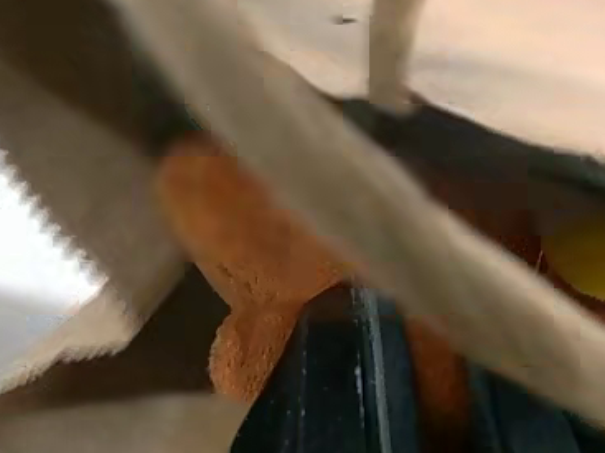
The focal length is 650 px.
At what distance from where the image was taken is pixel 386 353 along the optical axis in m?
0.068

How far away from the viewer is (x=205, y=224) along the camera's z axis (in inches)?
4.02

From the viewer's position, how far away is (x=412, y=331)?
0.072 meters

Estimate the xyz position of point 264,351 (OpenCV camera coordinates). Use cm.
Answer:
(-0.6, 1.9, 9.9)

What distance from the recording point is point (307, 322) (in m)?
0.076

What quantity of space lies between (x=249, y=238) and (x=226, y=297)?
0.011 metres

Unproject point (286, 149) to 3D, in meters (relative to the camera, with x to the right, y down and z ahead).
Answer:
(-0.002, -0.010, 0.082)

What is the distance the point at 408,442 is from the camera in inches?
2.29

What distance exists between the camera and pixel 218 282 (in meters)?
0.103

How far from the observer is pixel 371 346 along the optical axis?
69 mm

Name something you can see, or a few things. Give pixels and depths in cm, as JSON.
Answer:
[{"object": "brown plush toy", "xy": [228, 252], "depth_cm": 10.1}]

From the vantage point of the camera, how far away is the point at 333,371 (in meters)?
0.066
